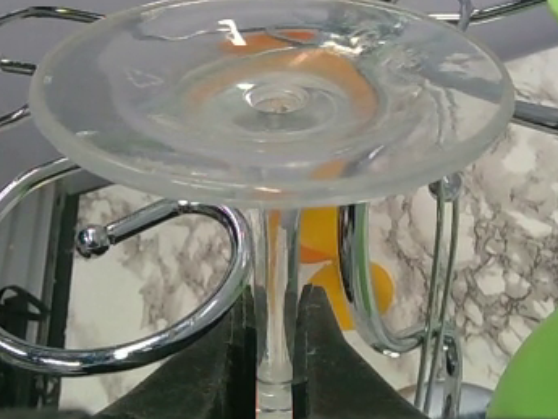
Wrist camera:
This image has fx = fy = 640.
Operator: How far off is the surface at x=146, y=282 from whoever took this picture?
A: 145 mm
B: 293 mm
C: 72 mm
D: 593 mm
Robot: D
Operator: Can you tell how far the surface at x=15, y=228 is from the camera?
A: 3028 mm
B: 1466 mm
C: 710 mm
D: 344 mm
Robot: C
Operator: Camera-wise, the surface at x=526, y=93 or the surface at x=466, y=282, which is closer?
A: the surface at x=466, y=282
B: the surface at x=526, y=93
Robot: A
Operator: Is the surface at x=541, y=80 less than 1400 mm out from the lens?
A: Yes
B: No
Robot: A
Operator: Is the surface at x=411, y=206 less than 1000 mm away from where the picture was taken?
A: Yes
B: No
Robot: A
Operator: Can you measure the surface at x=15, y=228 to the surface at x=411, y=206?
A: 77 mm
B: 434 mm
C: 244 mm
D: 137 mm
Robot: B
Operator: Distance of the surface at x=99, y=313 from the lens?
A: 578 mm
B: 1127 mm
C: 2200 mm
Robot: A
